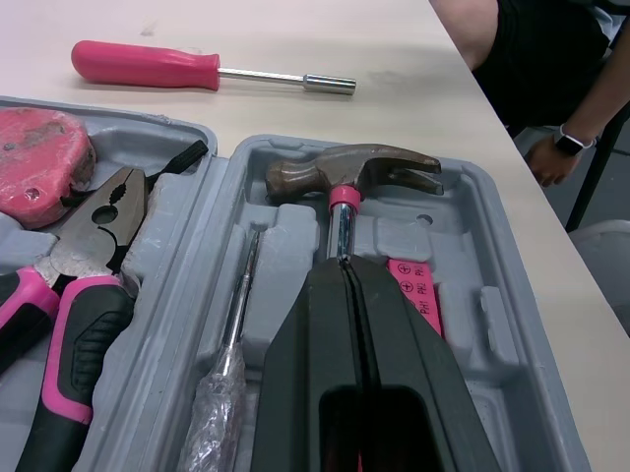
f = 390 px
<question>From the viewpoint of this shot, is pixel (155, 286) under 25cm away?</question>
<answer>yes</answer>
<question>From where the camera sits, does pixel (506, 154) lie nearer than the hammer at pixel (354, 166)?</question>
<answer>no</answer>
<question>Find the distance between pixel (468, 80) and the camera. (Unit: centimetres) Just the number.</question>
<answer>28.7</answer>
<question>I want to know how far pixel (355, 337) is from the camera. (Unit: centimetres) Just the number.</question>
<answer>6.6</answer>
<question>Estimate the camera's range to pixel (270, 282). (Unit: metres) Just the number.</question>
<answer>0.127</answer>
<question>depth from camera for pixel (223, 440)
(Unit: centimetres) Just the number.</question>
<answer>9.5</answer>
